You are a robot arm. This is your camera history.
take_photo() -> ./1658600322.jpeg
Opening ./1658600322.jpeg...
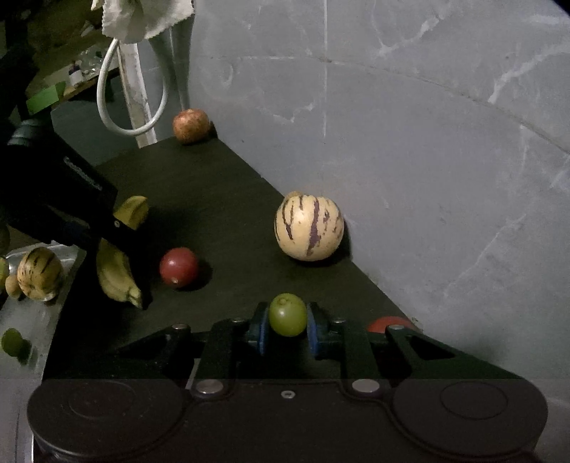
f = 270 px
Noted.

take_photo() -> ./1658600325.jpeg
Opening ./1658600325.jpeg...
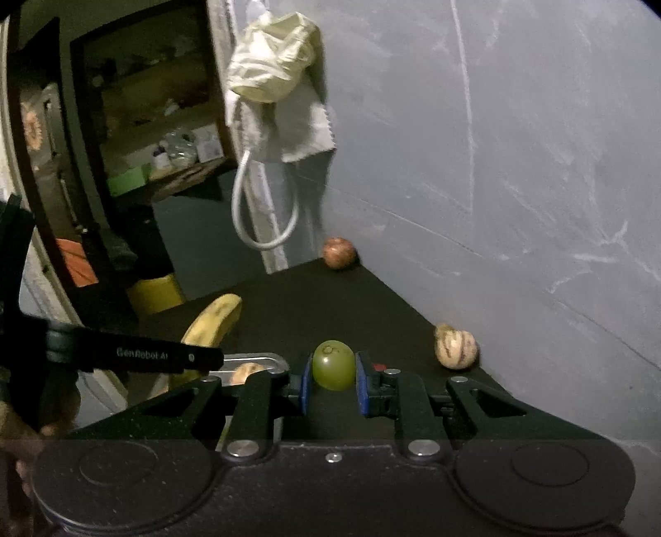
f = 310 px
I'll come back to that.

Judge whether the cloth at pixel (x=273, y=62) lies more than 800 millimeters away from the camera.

No

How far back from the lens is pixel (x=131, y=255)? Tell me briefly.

Maybe 1449 millimeters.

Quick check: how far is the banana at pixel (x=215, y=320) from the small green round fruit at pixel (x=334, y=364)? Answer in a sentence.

It's about 150 millimeters.

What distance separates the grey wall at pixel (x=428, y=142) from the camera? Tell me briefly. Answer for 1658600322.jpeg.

Looks like 113 millimeters.

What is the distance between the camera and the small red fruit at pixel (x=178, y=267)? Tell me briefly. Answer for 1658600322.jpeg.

Around 178 millimeters.

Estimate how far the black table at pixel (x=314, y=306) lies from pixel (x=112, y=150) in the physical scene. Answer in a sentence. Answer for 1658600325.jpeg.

The distance is about 1938 millimeters.

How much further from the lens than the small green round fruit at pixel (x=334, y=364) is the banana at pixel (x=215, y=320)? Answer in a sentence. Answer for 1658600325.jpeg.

It's 110 millimeters deeper.

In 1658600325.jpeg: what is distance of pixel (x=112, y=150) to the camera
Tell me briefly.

Estimated at 1486 millimeters.

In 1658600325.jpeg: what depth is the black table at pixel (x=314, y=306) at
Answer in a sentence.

I'd say 524 millimeters.

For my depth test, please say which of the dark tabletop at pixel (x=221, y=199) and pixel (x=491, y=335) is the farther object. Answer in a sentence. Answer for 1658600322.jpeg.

The dark tabletop at pixel (x=221, y=199) is the farther one.

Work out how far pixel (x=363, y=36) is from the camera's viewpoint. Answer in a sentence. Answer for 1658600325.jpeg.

I'd say 326 millimeters.

